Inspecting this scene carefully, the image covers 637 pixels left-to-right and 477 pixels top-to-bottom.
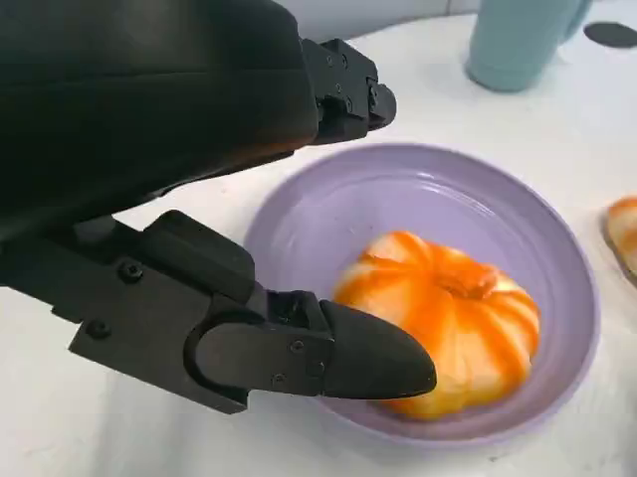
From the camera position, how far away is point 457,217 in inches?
11.18

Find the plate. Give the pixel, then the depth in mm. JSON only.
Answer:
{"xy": [418, 194], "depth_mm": 297}

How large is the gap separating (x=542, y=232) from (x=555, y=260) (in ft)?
0.071

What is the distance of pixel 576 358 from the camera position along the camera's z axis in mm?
204

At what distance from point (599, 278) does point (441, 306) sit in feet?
0.462

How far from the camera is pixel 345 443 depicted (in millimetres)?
202

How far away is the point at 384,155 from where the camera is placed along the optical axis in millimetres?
300

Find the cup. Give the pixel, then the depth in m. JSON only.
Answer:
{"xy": [517, 39], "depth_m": 0.340}

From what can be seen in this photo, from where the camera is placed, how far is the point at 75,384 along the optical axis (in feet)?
0.726

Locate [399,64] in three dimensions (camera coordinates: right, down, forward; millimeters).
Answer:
(80, -187, 412)

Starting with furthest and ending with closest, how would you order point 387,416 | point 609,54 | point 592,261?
point 609,54 > point 592,261 > point 387,416

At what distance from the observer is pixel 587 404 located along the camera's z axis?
0.210m

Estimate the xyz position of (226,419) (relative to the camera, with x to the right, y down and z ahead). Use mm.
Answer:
(-52, 97, 209)

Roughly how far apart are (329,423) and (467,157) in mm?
205

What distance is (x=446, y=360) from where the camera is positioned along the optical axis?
18.3cm

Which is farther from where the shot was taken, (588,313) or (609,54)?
(609,54)

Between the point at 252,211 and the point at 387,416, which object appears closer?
the point at 387,416

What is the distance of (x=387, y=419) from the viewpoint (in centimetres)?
19.8

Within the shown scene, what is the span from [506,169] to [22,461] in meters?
0.372
